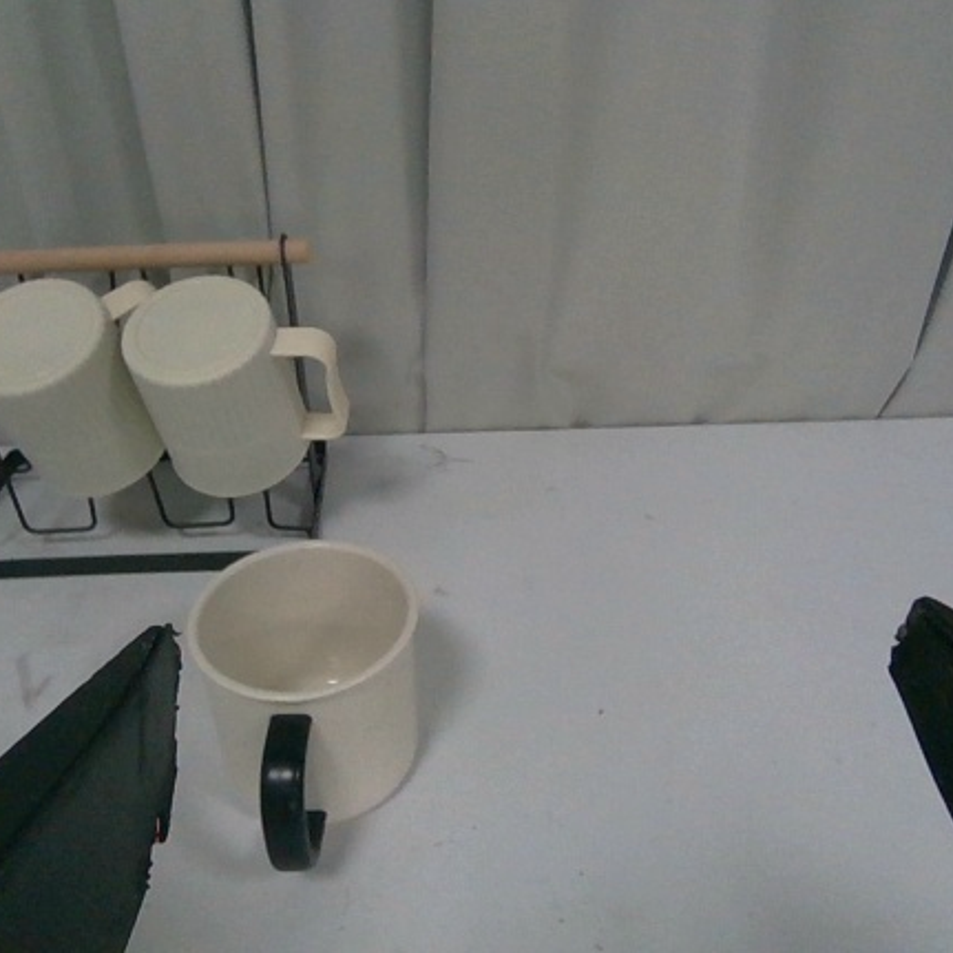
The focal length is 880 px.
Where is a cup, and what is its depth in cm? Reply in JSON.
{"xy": [299, 637], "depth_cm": 42.6}
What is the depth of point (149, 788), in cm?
8.9
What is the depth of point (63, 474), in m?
0.479
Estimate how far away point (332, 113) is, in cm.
50.9
